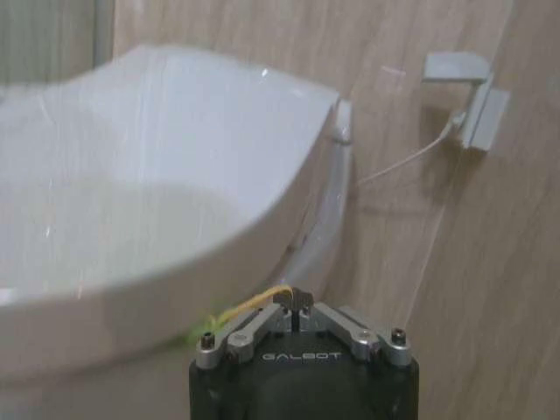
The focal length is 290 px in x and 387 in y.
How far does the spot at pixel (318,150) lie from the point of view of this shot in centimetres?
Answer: 43.0
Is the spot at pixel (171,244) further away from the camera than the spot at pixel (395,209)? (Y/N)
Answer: N
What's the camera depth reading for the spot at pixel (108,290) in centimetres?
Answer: 16.9
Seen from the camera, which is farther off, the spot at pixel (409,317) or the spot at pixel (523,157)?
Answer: spot at pixel (409,317)
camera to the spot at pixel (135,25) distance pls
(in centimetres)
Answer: 87.0
